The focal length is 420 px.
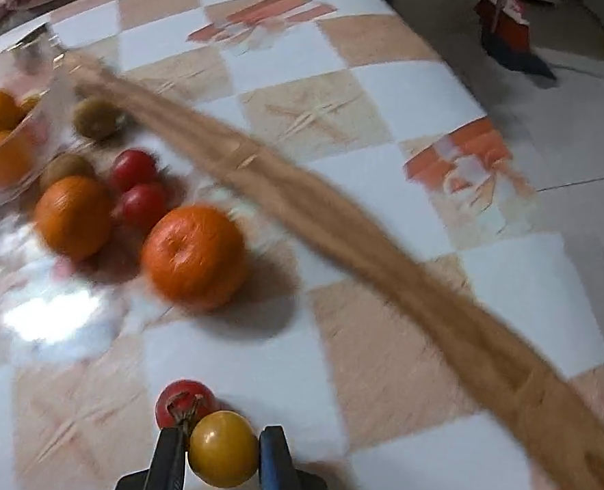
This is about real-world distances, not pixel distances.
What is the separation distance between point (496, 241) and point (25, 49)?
0.933ft

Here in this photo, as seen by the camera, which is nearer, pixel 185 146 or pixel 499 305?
pixel 499 305

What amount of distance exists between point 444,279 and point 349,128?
90 millimetres

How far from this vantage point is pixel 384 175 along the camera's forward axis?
0.192 metres

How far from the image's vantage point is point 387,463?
0.130 m

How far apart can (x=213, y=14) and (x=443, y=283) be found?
0.255 meters

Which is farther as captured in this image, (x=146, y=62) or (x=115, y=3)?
(x=115, y=3)

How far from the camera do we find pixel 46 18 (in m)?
0.313

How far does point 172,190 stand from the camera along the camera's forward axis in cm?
19.3

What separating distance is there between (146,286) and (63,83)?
0.126 m

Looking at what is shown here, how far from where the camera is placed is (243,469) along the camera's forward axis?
104mm

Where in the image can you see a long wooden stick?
(366, 225)

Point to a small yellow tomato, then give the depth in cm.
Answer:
(221, 449), 10.4 cm

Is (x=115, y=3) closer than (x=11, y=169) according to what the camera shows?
No

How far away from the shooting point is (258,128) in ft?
0.697

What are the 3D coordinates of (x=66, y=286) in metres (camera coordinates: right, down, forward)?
(-0.105, 0.015, 0.168)

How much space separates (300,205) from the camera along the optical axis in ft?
0.563

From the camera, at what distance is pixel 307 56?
24.3 cm

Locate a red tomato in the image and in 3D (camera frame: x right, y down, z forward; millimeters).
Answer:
[185,402], at (-38, 52, 129)

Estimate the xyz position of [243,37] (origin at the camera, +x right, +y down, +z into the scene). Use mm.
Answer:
(-32, -142, 260)
